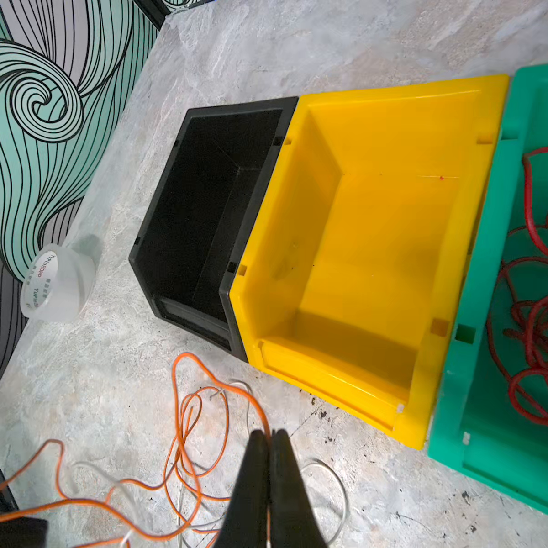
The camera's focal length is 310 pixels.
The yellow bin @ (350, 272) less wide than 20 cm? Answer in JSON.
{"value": true}
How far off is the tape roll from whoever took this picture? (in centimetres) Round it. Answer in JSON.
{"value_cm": 39}
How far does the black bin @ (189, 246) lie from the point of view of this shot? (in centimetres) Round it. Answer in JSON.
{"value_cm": 31}
